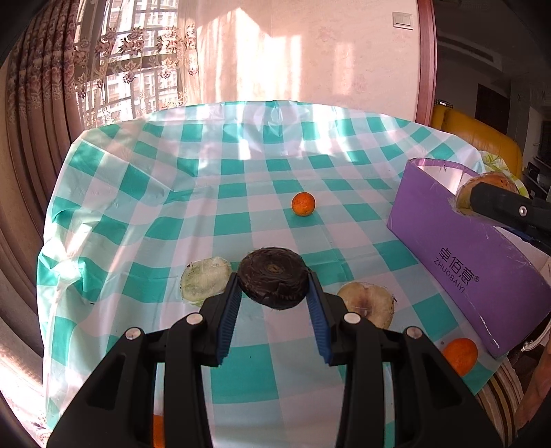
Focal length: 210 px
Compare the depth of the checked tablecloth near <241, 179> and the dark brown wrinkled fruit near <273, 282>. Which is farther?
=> the checked tablecloth
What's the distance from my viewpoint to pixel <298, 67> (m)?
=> 0.847 metres
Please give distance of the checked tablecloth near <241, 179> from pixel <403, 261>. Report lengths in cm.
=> 36.0 centimetres
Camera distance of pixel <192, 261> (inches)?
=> 10.2 inches
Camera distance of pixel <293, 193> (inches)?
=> 16.1 inches
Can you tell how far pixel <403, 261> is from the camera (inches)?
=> 10.2 inches
